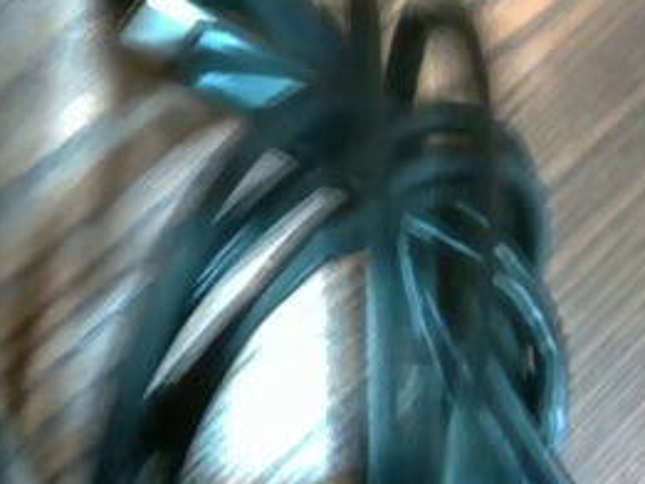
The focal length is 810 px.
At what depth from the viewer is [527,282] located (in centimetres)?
13.8

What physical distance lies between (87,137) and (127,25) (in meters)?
0.017

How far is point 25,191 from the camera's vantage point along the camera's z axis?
108mm

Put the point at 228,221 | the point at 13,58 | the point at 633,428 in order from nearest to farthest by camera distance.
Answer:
the point at 13,58
the point at 228,221
the point at 633,428

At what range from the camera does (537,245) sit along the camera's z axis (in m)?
0.155

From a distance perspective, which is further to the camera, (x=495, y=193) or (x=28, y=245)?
(x=495, y=193)

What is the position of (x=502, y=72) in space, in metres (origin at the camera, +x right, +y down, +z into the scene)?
(0.031, -0.030, 0.147)

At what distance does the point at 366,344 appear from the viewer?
0.139 m

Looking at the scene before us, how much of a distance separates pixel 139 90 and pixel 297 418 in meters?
0.063

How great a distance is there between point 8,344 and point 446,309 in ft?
0.223

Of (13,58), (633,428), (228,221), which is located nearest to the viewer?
(13,58)

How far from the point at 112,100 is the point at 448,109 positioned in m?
0.057

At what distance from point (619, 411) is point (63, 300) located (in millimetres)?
123

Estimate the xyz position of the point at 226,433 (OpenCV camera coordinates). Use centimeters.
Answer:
(-1.6, 3.1, 13.4)

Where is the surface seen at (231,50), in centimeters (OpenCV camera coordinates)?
(-1.2, -2.4, 9.9)

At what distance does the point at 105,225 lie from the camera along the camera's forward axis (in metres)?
0.115

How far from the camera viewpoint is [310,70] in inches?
4.38

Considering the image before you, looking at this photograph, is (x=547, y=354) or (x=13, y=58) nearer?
(x=13, y=58)

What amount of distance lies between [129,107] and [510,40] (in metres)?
0.071

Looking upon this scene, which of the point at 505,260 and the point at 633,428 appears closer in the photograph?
the point at 505,260

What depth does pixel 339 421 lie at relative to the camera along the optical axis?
5.73 inches

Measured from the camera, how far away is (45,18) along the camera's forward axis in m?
0.104

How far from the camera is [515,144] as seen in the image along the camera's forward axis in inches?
5.97
